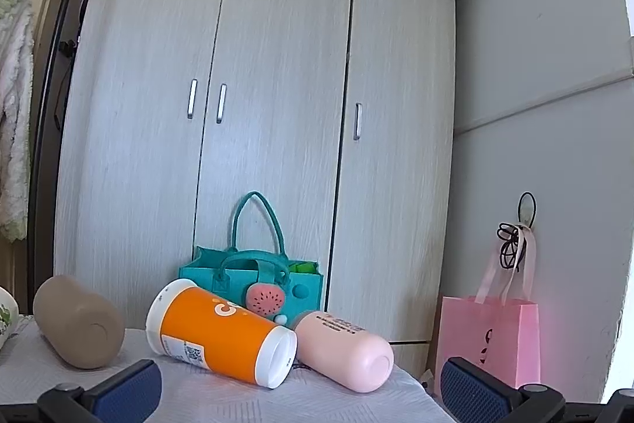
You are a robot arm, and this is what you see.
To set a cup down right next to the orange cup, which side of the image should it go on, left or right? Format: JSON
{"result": "left"}

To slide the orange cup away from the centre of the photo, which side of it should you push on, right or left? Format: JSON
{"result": "right"}

